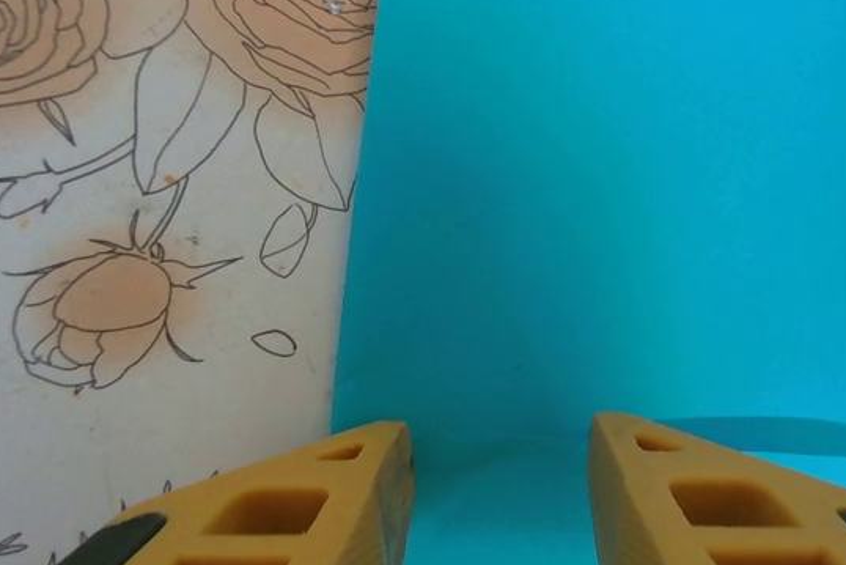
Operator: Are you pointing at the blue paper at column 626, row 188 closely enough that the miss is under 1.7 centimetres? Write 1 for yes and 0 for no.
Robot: 0
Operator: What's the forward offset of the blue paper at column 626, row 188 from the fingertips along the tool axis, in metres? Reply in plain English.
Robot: Only counting the approach direction, the blue paper at column 626, row 188 is forward of the fingertip plane by 0.026 metres.
